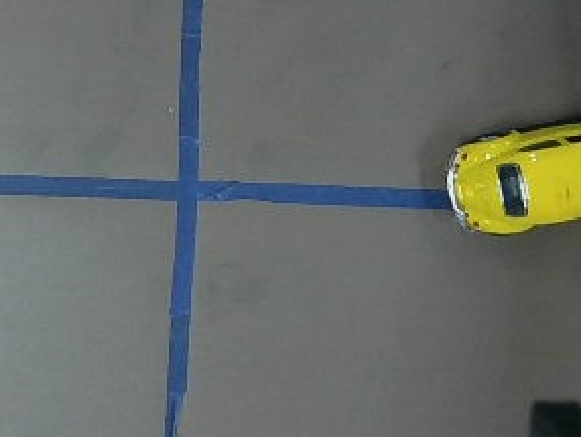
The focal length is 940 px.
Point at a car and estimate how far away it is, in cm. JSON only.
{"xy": [557, 173], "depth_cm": 43.7}
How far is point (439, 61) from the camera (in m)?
0.467
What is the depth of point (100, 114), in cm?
46.7
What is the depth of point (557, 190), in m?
0.437
